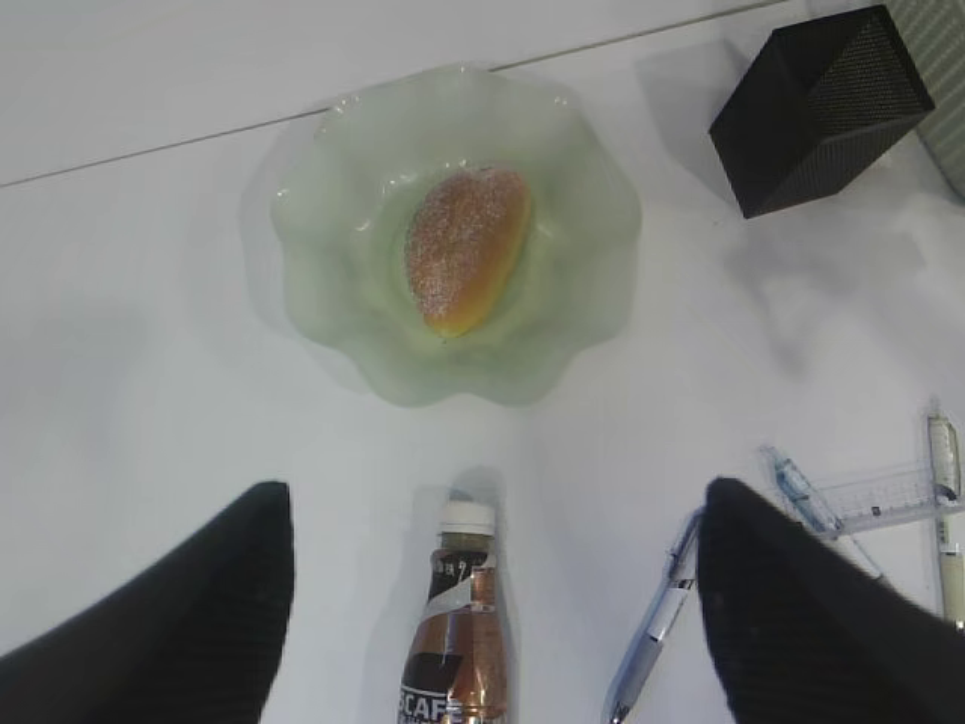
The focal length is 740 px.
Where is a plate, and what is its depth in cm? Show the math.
Location: (389, 139)
Endpoints: (279, 238), (638, 233)
Size in pixels = sqrt((638 - 279)**2 + (238 - 233)**2) = 359 px
True size ~ 21.4 cm
Distance = focal length * true size / size in pixels = 740 * 21.4 / 359 = 44.1 cm
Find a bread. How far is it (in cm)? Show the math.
Location: (471, 225)
Endpoints: (432, 328), (490, 168)
Size in pixels = sqrt((490 - 432)**2 + (328 - 168)**2) = 170 px
True size ~ 10.3 cm
Distance = focal length * true size / size in pixels = 740 * 10.3 / 170 = 44.8 cm
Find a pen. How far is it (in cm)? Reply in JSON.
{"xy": [679, 579], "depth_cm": 44.0}
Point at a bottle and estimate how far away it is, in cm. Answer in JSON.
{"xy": [454, 677], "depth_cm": 37.8}
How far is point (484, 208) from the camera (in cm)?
43.0
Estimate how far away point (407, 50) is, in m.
0.529
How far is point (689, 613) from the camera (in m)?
0.444
